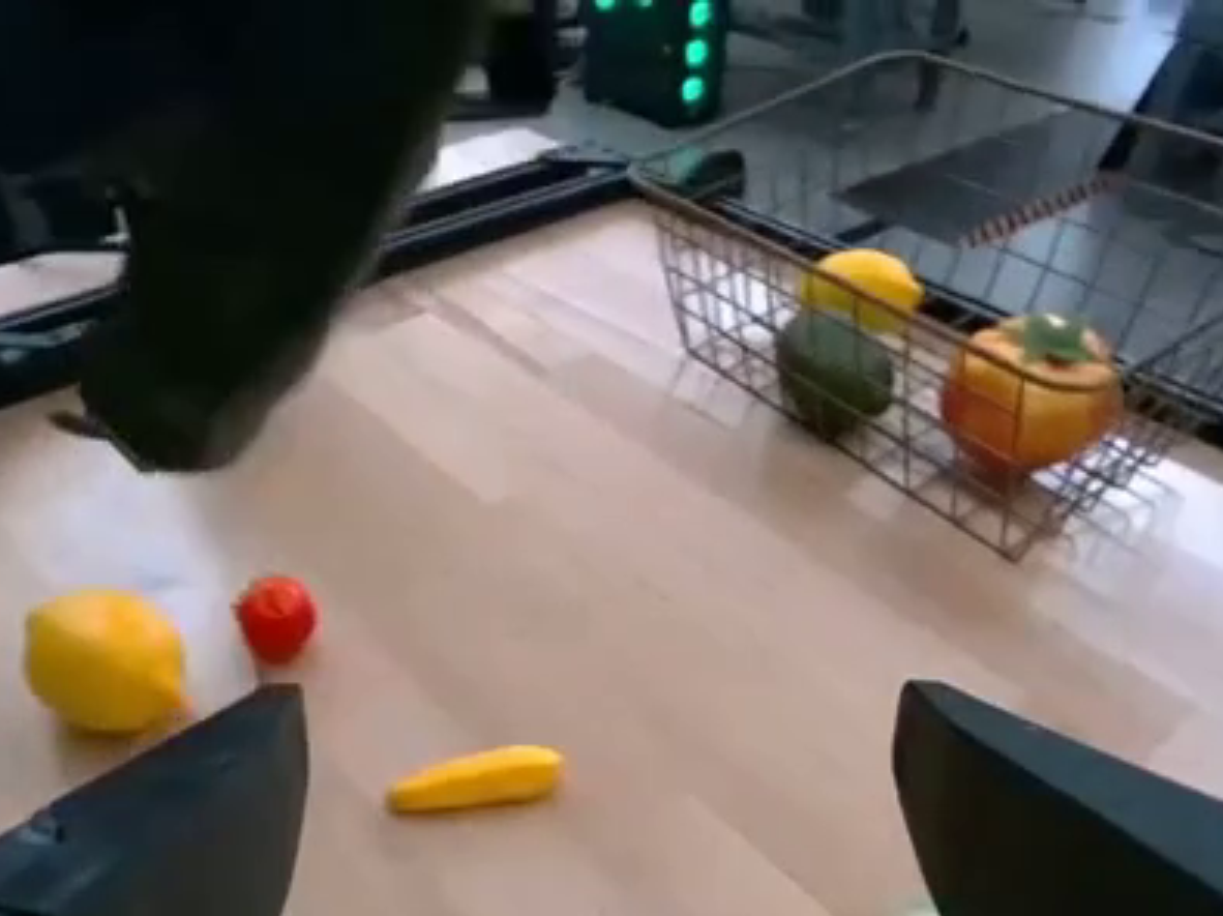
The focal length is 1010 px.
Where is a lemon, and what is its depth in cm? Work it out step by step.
Location: (107, 662)
Opposite edges: (26, 664), (181, 664)
Span in pixels = 181 - 26 = 155 px
Real span ≈ 5.9 cm
Distance = focal length · real span / span in pixels = 1010 · 5.9 / 155 = 38.4 cm
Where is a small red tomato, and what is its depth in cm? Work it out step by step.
Location: (274, 619)
Opposite edges: (247, 587), (306, 646)
Span in pixels = √((306 - 247)² + (646 - 587)²) = 83 px
Real span ≈ 3.6 cm
Distance = focal length · real span / span in pixels = 1010 · 3.6 / 83 = 43.8 cm
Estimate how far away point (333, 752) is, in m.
0.41
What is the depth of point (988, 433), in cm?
50.7
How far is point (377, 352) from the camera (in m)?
0.68
